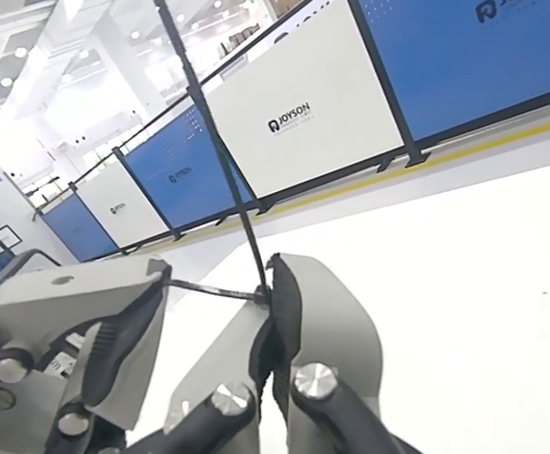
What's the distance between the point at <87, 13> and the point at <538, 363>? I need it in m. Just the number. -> 7.739
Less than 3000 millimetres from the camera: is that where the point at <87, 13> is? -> No
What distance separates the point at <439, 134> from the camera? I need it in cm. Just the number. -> 236.3
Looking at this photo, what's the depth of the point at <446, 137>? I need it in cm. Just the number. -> 235.0
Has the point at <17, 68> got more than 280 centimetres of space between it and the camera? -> Yes
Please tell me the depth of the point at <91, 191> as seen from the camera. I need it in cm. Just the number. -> 424.6
